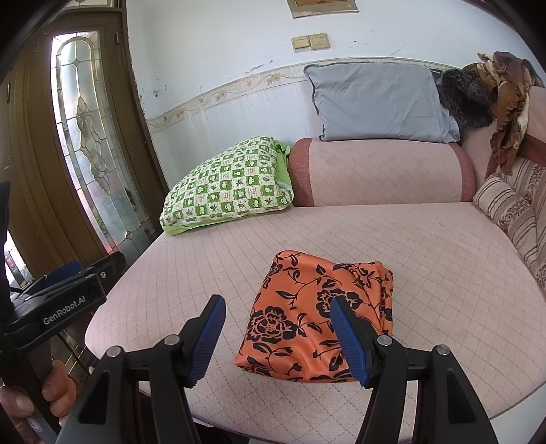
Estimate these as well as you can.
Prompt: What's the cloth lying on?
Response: It's on a pale pink upholstered seat or mattress.

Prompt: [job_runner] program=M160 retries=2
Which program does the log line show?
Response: M160

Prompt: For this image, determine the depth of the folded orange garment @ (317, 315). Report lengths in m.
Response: 0.290 metres

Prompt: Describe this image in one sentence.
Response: A gripper's dark fingers are over a pale pink couch or bed with a folded orange and black floral cloth in the middle, and pillows and a bolster along the back.

